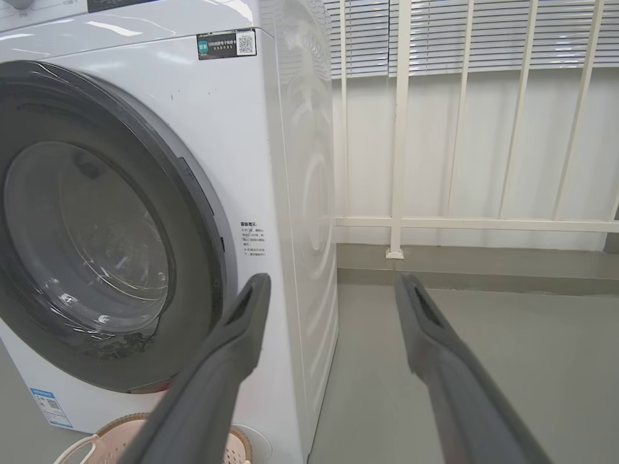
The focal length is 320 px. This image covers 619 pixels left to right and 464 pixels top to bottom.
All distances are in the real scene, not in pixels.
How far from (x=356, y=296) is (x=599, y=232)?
1.005 metres

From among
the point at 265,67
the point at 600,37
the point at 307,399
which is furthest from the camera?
the point at 600,37

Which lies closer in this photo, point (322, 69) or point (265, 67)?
point (265, 67)

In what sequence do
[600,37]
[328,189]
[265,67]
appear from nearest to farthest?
[265,67]
[328,189]
[600,37]

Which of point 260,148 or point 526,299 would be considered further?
point 526,299

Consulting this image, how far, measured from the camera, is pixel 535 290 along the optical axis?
3.747 feet

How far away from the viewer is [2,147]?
1.455 feet

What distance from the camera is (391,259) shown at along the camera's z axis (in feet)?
4.422

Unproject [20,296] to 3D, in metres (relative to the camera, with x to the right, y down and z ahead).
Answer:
(-0.486, 0.109, 0.531)

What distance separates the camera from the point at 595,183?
1173 mm

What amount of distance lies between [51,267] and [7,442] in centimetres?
49.6

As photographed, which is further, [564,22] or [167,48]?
[564,22]

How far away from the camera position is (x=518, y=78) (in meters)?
1.149

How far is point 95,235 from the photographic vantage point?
54.3cm

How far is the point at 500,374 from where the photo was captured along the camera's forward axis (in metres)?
0.777

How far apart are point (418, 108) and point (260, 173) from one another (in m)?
1.072

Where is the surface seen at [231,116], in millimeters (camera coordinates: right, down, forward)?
(-89, -129, 373)

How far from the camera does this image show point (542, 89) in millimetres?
1139

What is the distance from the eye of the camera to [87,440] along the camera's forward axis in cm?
51.7

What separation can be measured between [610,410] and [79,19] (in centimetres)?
117.7

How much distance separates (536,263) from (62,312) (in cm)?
149.3

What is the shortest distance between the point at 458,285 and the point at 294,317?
959 mm

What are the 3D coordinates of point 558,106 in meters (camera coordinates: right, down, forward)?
(0.909, -0.460, 1.138)
